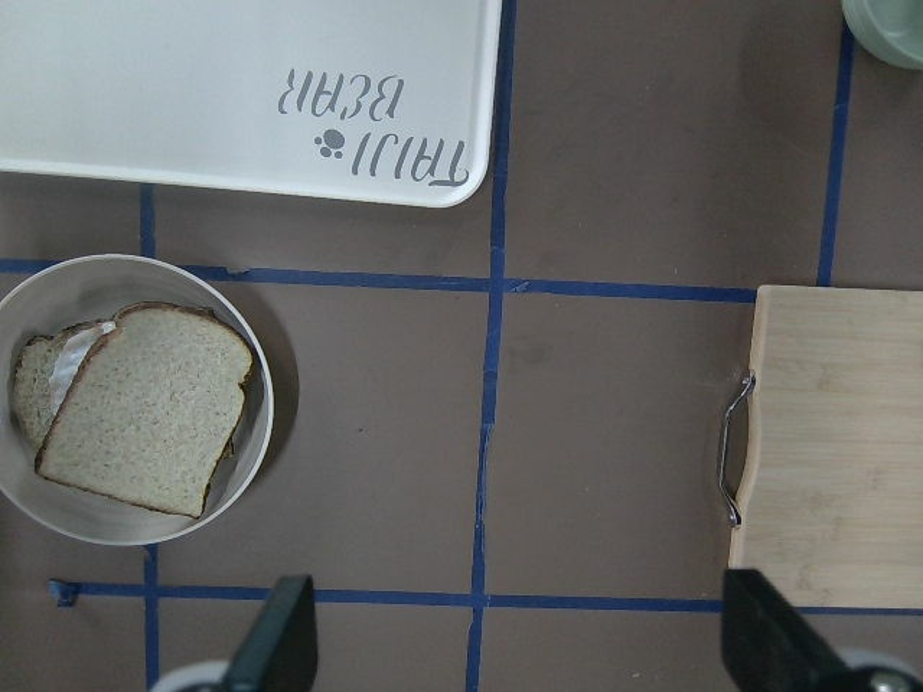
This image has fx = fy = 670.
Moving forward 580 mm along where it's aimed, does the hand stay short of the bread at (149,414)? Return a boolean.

false

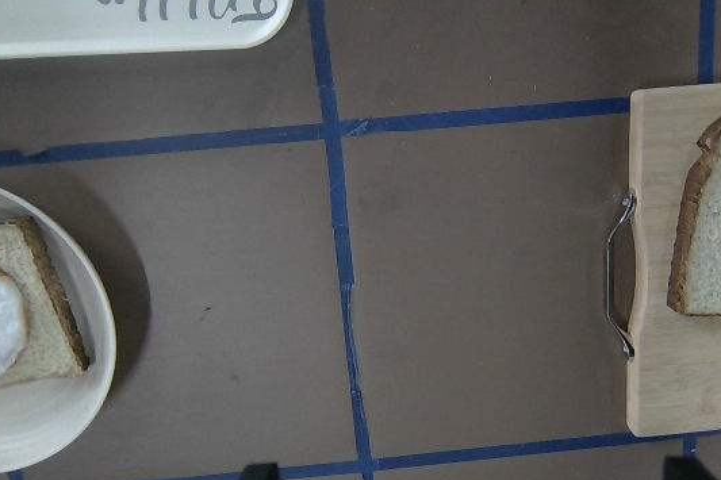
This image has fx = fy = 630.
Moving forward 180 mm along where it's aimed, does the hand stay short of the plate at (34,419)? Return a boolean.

true

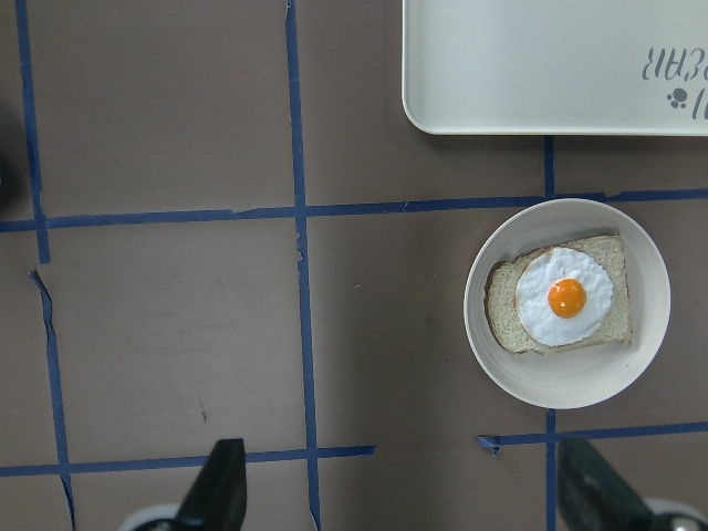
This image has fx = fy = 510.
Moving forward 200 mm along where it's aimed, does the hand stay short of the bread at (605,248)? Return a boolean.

true

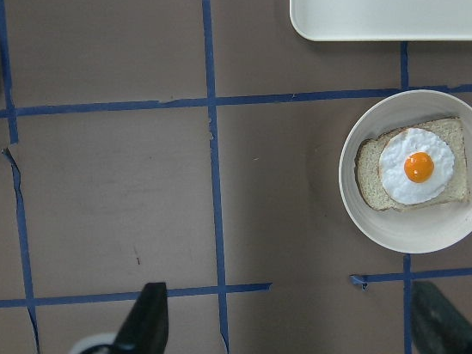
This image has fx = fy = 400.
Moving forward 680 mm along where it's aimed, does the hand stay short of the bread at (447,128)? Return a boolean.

false

